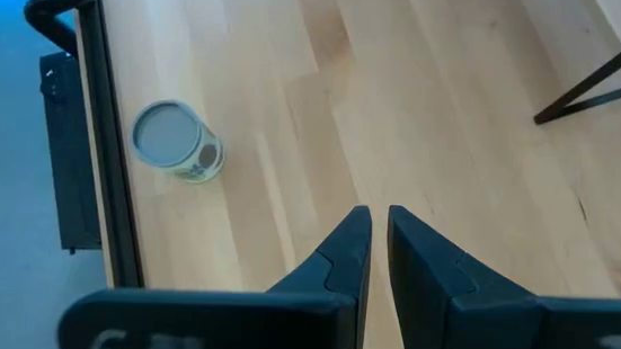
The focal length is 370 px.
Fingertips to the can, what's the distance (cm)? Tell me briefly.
The gap between the jaw tips and the can is about 28.3 cm.

